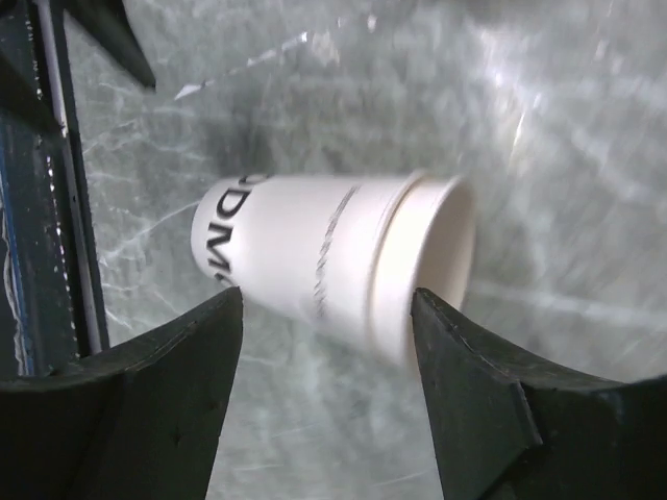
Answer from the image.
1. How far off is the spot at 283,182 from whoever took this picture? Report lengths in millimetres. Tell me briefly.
Roughly 195 mm from the viewpoint.
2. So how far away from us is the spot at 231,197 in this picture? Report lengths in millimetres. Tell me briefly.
Somewhere near 201 mm.
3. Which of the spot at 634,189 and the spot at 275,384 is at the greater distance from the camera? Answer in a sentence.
That would be the spot at 275,384.
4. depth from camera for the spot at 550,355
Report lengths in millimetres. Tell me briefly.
Looks like 203 mm.
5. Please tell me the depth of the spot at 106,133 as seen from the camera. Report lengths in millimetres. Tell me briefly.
323 mm.
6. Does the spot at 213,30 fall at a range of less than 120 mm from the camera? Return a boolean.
false
